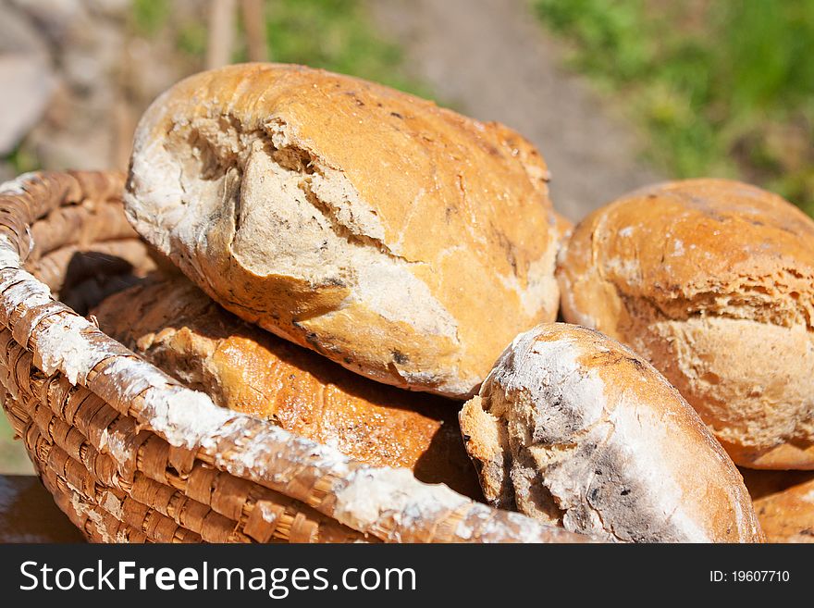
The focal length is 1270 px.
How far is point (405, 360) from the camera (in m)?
0.527
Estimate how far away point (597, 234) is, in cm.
58.7
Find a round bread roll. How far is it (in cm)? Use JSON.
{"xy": [351, 219], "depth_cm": 51.5}
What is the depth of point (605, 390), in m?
0.478
